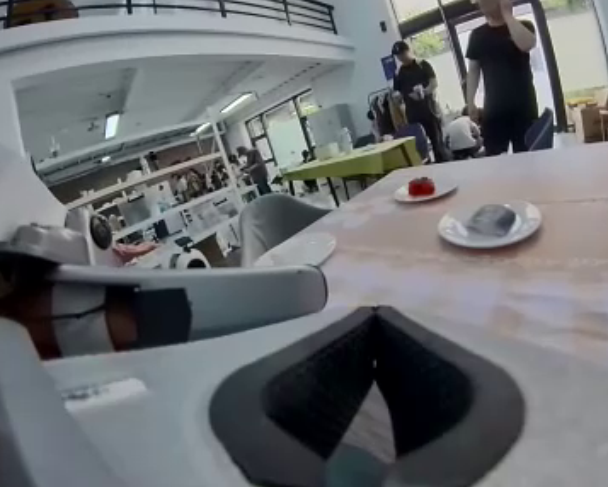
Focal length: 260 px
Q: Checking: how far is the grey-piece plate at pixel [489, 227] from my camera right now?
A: 28.9 centimetres
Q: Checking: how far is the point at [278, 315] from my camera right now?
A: 9.9 centimetres
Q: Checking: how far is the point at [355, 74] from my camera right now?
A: 410.3 centimetres
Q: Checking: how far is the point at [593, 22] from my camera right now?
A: 120.4 centimetres
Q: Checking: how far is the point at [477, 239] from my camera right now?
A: 28.0 centimetres
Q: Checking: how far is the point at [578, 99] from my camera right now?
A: 195.7 centimetres
